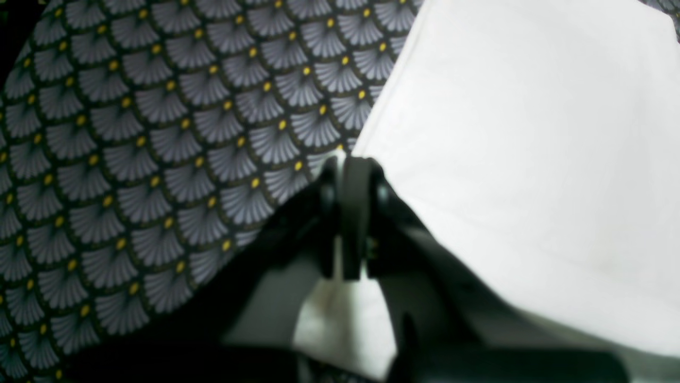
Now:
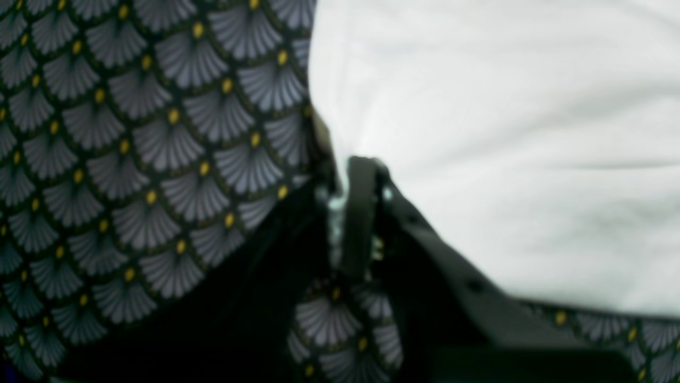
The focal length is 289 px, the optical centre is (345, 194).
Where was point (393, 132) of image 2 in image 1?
out of view
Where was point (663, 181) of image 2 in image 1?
out of view
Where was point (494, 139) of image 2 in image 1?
out of view
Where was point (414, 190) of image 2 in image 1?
out of view
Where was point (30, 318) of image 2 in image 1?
out of view
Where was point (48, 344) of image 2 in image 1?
out of view
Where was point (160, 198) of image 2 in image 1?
out of view
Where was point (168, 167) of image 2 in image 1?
out of view
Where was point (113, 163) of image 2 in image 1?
out of view
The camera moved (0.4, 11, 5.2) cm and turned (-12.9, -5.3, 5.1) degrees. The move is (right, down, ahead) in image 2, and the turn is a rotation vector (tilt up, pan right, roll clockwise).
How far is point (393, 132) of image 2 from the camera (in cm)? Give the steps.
In image 1: out of view, so can't triangulate
Depth by eye ~ 12.1 cm
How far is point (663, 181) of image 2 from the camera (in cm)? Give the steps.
In image 1: out of view, so can't triangulate
Depth by eye ~ 11.6 cm
